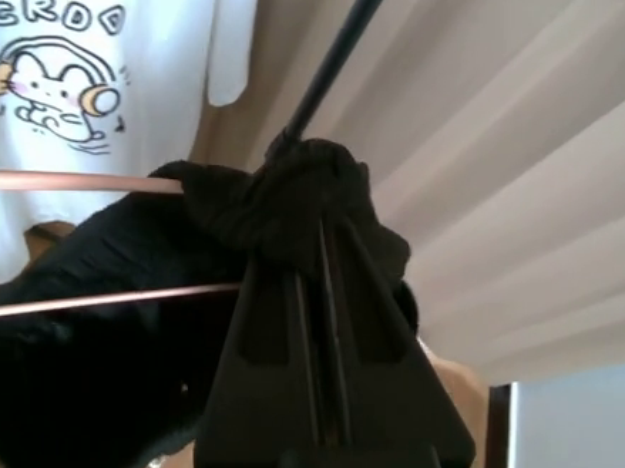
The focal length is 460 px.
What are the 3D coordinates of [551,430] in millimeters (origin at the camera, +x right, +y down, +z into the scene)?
(620, 513, 1249)

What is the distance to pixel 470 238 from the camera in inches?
35.44

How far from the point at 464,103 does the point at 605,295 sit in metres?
0.578

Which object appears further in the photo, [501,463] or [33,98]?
[501,463]

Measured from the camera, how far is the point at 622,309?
3.267 feet

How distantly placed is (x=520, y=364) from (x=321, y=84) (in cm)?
119.1

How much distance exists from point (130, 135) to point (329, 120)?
348 millimetres

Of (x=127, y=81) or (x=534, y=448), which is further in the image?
(x=534, y=448)

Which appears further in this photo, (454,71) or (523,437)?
(523,437)

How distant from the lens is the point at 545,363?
128.4 centimetres

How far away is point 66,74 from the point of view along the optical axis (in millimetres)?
515

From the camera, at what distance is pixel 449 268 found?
1017 mm

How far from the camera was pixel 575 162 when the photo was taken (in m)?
0.696

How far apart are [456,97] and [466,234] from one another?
1.034 feet

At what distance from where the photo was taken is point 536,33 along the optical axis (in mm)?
550

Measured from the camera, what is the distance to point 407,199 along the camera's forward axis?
91.6 centimetres

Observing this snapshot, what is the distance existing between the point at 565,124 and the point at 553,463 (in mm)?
945

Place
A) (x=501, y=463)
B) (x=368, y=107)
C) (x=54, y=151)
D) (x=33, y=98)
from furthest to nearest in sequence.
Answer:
(x=501, y=463)
(x=368, y=107)
(x=54, y=151)
(x=33, y=98)

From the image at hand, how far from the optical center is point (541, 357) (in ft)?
4.189

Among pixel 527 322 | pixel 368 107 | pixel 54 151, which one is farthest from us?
pixel 527 322

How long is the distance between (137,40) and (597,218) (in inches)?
29.24

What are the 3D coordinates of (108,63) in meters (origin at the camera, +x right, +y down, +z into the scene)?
(-0.238, -0.200, 0.515)

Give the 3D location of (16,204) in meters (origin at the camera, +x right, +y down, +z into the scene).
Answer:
(-0.480, -0.049, 0.697)
